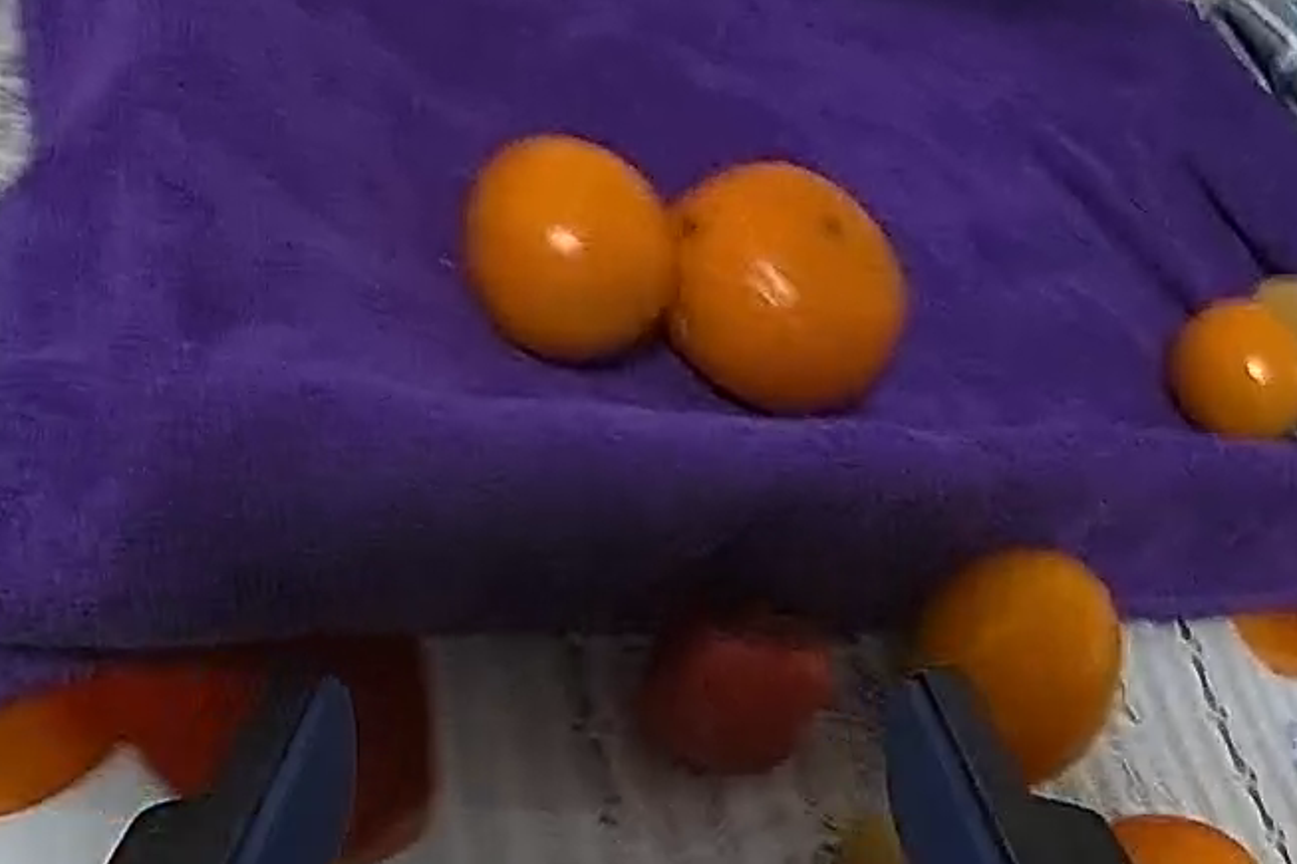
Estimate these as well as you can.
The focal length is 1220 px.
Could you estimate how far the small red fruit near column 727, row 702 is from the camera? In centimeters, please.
14.8 cm.
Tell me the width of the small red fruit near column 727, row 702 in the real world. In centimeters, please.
2.5 cm.
